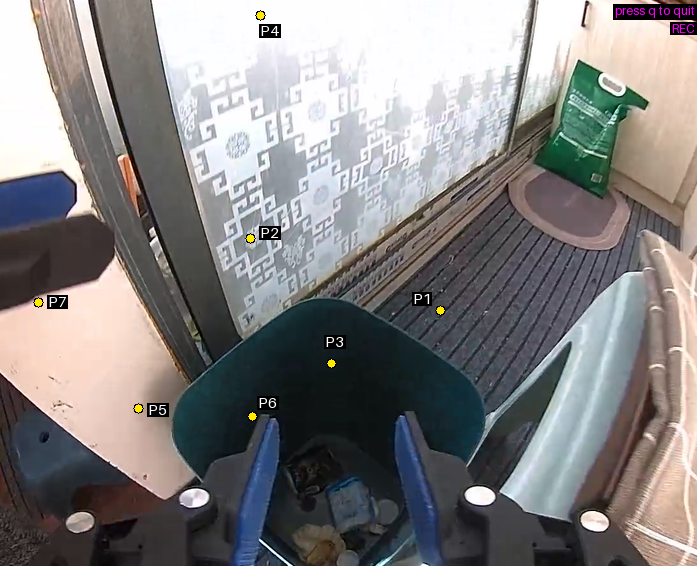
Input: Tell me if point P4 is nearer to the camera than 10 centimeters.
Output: no
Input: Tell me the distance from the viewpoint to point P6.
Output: roughly 42.0 centimeters
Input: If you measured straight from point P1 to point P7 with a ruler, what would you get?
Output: roughly 67.8 centimeters
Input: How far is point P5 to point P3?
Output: roughly 22.5 centimeters
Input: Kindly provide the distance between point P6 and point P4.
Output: roughly 42.2 centimeters
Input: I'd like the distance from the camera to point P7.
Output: roughly 22.1 centimeters
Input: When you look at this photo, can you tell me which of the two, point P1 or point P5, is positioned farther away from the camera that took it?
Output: point P1
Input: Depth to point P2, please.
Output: roughly 44.4 centimeters
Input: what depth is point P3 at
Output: roughly 44.7 centimeters
